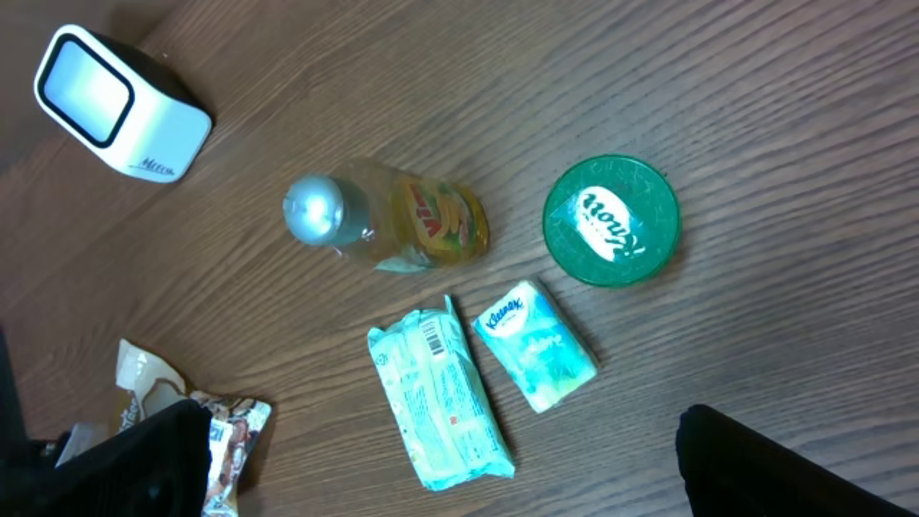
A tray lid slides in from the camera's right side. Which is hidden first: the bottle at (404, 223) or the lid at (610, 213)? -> the lid
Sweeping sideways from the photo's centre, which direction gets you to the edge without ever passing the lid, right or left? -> left
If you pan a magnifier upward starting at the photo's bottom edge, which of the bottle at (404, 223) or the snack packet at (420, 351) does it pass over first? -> the snack packet
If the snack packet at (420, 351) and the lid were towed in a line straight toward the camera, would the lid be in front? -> yes
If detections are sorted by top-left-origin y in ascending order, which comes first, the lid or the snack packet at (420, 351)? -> the lid
